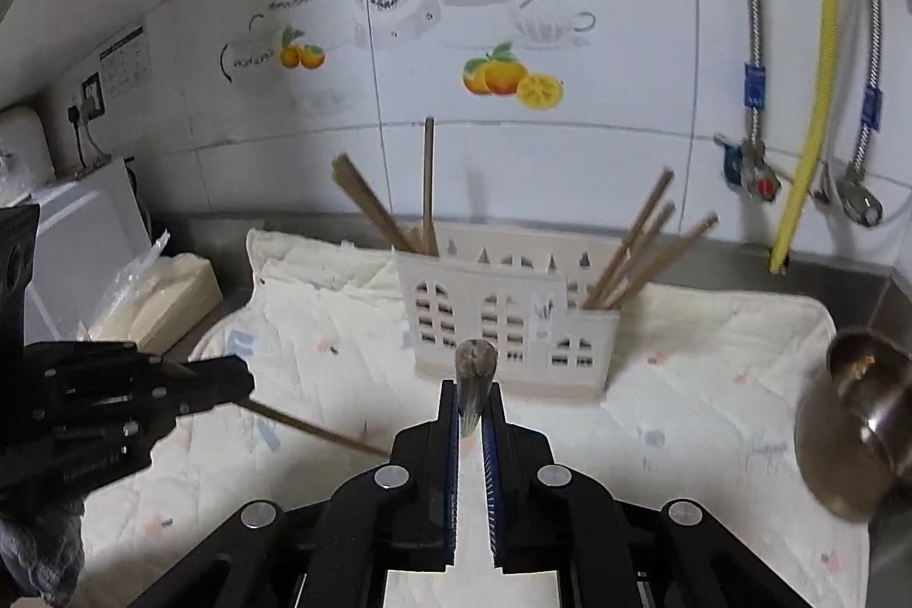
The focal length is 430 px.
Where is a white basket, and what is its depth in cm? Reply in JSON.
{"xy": [521, 299], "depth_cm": 33.5}
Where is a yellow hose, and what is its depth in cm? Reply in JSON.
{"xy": [810, 152], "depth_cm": 30.3}
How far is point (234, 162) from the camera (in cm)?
52.9
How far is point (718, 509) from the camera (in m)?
0.265
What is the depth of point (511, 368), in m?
0.382
